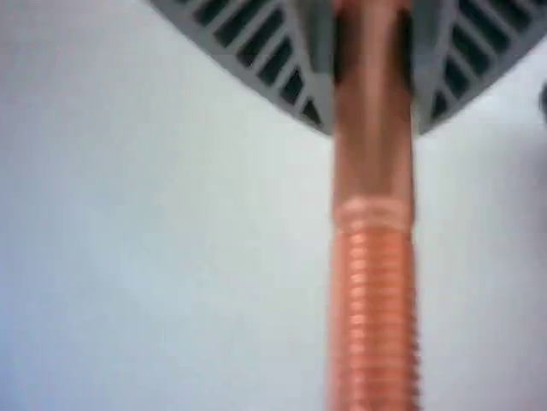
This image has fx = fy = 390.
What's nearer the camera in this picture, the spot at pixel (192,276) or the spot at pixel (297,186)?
the spot at pixel (297,186)

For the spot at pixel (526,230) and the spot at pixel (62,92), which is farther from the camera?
the spot at pixel (526,230)

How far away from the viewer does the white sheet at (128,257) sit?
approximately 6 in

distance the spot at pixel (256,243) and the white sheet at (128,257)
approximately 2 in

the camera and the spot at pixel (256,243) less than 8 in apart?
yes

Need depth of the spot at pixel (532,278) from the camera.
approximately 7 in

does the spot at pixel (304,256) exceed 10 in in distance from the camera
no

